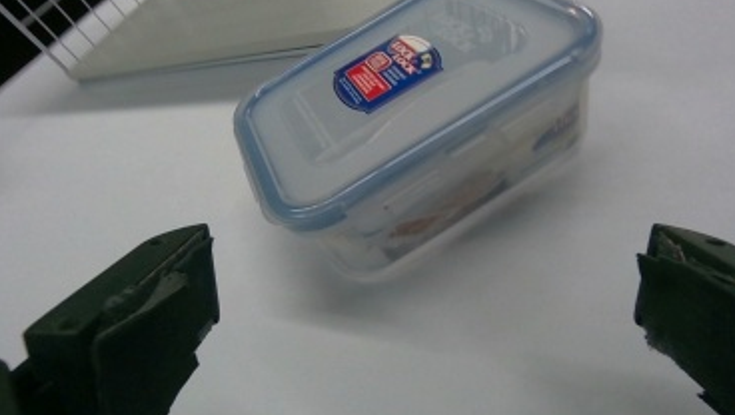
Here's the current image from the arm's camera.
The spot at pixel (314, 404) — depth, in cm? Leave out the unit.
14.7
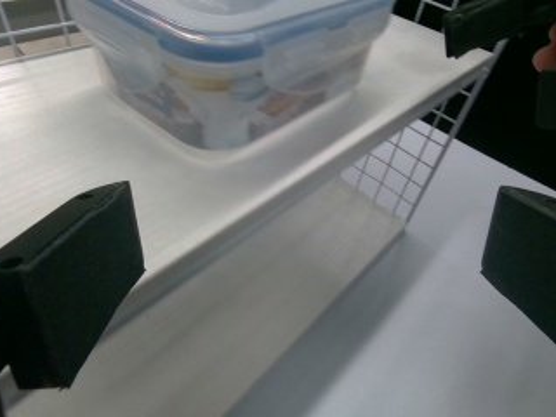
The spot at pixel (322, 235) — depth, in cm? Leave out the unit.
37.7
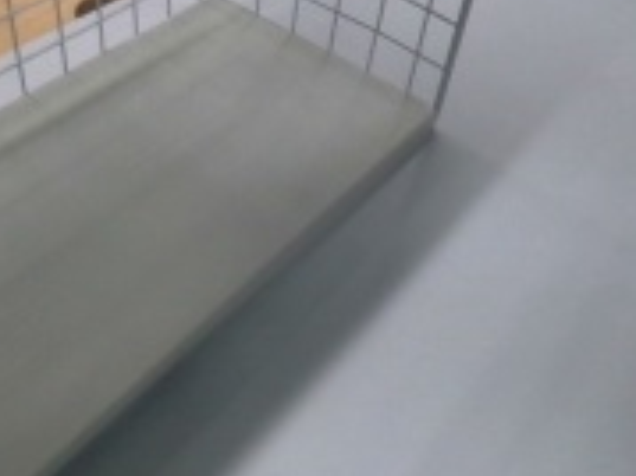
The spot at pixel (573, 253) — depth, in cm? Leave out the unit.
35.7
